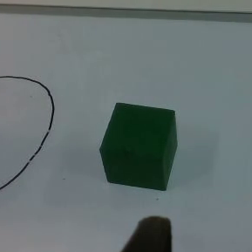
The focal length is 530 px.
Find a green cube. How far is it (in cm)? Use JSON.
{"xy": [139, 146], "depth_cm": 39.8}
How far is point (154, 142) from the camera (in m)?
0.400
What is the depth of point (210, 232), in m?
0.405
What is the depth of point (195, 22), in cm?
57.2
